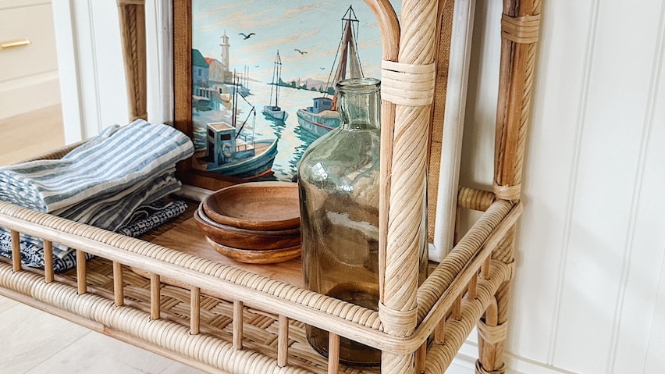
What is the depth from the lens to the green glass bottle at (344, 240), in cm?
82.1
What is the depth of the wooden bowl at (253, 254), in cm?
94.6
